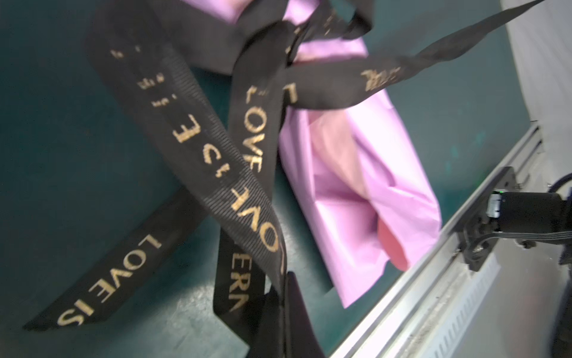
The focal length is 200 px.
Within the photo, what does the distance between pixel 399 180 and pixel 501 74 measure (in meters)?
0.424

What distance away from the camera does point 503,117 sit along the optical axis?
0.361m

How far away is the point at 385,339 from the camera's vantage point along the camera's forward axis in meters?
0.205

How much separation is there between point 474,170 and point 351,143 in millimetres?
297

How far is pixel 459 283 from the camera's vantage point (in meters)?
0.268

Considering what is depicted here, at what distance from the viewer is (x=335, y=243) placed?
0.149 meters

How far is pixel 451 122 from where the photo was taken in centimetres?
28.0

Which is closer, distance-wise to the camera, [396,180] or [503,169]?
[396,180]

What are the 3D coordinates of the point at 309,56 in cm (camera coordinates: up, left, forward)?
(7.1, -1.7, 12.9)

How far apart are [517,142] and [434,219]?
0.403 m

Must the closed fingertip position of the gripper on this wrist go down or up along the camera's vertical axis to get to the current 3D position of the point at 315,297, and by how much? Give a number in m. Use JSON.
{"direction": "down", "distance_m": 0.045}

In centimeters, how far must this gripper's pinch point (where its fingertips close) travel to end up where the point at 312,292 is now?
8.8

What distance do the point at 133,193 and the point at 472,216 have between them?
15.26 inches

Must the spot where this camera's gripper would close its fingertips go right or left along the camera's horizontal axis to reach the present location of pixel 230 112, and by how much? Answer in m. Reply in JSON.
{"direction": "left", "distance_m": 0.025}

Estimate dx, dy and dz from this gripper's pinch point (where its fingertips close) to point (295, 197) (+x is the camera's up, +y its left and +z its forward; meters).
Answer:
(0.035, -0.010, 0.072)

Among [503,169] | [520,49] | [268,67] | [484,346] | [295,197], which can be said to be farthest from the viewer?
[520,49]

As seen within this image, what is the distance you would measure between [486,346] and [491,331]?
0.84 inches

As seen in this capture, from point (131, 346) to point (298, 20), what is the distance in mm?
209

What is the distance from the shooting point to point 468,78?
0.309 m

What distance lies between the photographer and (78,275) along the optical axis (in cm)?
10.6

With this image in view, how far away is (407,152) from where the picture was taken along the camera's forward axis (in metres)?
0.156

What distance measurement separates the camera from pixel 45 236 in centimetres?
10.2

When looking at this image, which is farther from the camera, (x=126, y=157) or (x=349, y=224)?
(x=349, y=224)

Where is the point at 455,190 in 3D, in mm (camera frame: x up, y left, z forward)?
(-19, -239, 277)

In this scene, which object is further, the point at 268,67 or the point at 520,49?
the point at 520,49

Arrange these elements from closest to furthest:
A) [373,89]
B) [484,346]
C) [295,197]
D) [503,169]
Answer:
1. [373,89]
2. [295,197]
3. [484,346]
4. [503,169]

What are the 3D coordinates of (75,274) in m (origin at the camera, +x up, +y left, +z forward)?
(-0.049, 0.110, 0.106)
